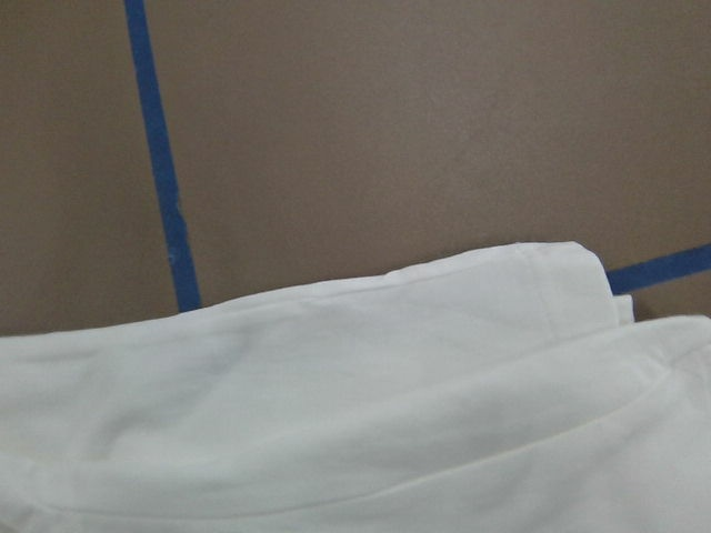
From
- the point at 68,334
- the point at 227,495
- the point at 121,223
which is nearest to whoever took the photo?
the point at 227,495

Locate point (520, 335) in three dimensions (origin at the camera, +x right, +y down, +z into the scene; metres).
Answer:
(0.063, 0.027, 0.196)

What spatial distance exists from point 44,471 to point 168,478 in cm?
4.9

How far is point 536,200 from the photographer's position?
215mm

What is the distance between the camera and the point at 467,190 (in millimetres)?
218

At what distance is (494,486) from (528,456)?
0.016 metres

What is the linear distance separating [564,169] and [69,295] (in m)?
0.217

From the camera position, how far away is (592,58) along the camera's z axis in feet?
0.759

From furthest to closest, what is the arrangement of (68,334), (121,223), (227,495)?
(121,223) → (68,334) → (227,495)

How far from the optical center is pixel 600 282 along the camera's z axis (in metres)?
0.197

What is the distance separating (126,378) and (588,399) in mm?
171

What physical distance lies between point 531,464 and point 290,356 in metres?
0.096

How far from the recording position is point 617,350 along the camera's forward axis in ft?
0.613

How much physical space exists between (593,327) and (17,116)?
27.7 cm

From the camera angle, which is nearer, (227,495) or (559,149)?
(227,495)

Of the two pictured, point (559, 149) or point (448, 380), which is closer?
point (448, 380)

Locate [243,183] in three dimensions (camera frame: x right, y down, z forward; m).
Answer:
(-0.050, -0.036, 0.228)

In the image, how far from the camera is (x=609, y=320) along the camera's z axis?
0.638 feet

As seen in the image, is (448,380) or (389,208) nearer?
(448,380)

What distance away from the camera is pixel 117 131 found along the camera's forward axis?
24.1 cm

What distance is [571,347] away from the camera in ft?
0.626

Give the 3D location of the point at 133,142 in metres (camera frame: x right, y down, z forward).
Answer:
(-0.103, -0.057, 0.238)

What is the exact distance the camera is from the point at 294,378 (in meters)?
0.197
